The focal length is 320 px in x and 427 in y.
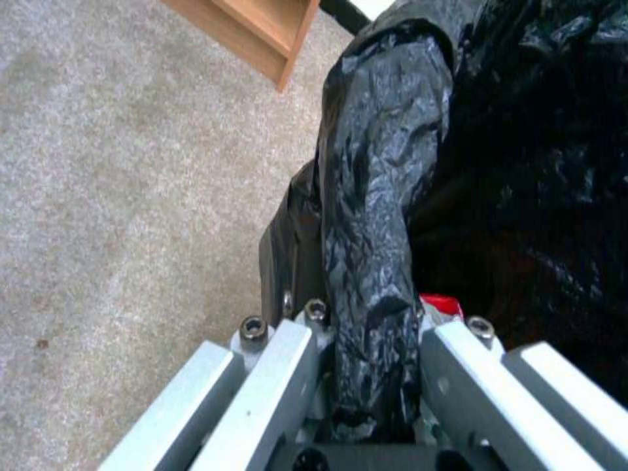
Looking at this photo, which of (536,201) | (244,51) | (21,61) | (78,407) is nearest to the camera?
(536,201)

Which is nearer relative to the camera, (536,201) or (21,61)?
(536,201)

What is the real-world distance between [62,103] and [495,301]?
497 millimetres

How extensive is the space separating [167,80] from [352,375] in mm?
509

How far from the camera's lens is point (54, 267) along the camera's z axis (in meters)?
0.327

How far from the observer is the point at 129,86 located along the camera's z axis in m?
0.452

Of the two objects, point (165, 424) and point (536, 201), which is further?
point (536, 201)

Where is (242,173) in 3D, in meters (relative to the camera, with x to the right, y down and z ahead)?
(-0.109, -0.070, 0.490)

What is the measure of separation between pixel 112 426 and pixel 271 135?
38.4 centimetres

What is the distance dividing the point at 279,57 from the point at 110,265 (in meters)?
0.386

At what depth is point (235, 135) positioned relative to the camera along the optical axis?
0.512m

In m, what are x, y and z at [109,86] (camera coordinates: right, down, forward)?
(-0.281, -0.154, 0.437)

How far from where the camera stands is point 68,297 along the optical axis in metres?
0.323

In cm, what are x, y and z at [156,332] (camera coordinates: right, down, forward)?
(-17.2, 8.1, 35.0)

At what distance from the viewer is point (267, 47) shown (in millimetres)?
571

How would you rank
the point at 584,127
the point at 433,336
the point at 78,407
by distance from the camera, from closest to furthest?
the point at 433,336, the point at 584,127, the point at 78,407

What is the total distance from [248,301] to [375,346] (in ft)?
1.134

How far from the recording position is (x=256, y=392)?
72 mm

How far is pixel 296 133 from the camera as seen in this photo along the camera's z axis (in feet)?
1.920

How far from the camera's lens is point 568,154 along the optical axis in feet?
0.558

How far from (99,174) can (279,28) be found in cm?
34.3

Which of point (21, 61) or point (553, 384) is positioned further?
point (21, 61)

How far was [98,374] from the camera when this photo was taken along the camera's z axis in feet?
1.021
